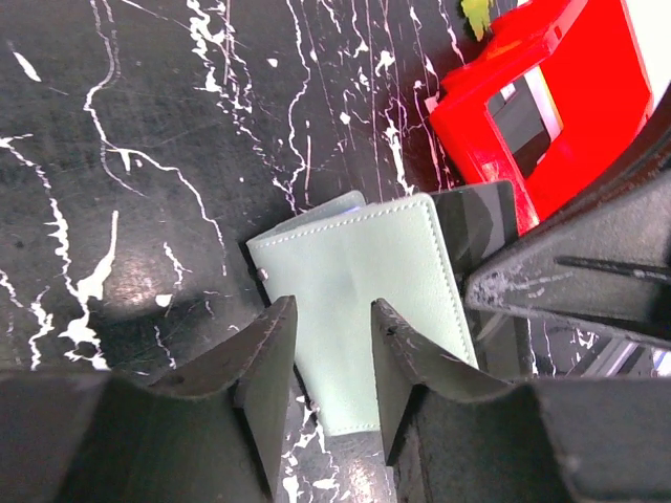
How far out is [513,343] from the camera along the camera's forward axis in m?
0.165

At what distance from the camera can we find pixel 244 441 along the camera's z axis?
0.075m

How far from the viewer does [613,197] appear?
138 millimetres

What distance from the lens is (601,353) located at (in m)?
0.423

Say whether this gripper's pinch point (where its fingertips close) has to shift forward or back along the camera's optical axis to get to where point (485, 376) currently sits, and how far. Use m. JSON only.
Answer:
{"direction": "back", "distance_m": 0.070}

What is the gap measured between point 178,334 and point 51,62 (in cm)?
11.2

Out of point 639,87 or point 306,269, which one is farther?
point 639,87

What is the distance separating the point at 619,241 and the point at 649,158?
0.030 m

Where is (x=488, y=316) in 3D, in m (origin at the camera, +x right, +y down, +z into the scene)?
(0.060, 0.025, 0.163)

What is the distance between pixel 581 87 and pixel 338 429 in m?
0.323

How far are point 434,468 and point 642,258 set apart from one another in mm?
124

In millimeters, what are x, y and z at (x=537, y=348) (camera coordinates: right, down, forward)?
(170, 79, 344)

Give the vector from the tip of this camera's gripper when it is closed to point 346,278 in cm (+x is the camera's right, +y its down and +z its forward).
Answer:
(0.6, -1.0, 1.7)

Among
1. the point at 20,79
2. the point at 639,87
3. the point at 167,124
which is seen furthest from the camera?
the point at 639,87

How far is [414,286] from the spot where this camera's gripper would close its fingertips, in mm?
34

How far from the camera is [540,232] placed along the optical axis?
15.1 centimetres

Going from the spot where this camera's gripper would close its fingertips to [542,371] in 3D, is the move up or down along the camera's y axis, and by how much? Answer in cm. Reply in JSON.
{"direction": "down", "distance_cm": 8.0}

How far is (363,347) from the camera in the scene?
6.88 inches

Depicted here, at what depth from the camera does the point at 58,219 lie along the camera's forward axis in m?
0.146

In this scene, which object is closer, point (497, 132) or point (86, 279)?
point (86, 279)

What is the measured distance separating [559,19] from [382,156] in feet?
0.401

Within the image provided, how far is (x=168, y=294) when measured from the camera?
0.548ft

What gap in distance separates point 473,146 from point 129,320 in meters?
0.209

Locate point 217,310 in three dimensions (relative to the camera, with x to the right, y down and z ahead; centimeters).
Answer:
(-5.2, 2.4, 17.9)

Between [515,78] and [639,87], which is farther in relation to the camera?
[639,87]

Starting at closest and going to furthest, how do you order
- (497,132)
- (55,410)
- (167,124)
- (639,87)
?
(55,410) → (167,124) → (497,132) → (639,87)

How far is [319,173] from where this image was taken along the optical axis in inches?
8.52
